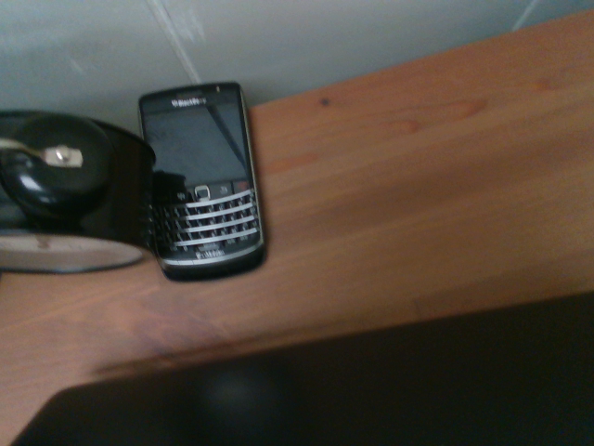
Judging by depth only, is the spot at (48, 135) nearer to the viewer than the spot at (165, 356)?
yes
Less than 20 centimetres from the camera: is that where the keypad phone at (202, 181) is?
no
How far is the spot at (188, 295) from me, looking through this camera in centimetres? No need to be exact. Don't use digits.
twenty-nine centimetres
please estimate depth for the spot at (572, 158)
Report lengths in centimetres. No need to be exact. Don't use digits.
thirty centimetres
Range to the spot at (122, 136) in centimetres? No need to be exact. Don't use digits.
twenty-four centimetres
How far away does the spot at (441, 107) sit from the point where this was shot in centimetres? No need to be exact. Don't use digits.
thirty-one centimetres
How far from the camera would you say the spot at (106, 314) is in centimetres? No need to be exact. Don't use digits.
twenty-nine centimetres
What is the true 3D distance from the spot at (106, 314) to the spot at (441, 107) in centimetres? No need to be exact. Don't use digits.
twenty-one centimetres
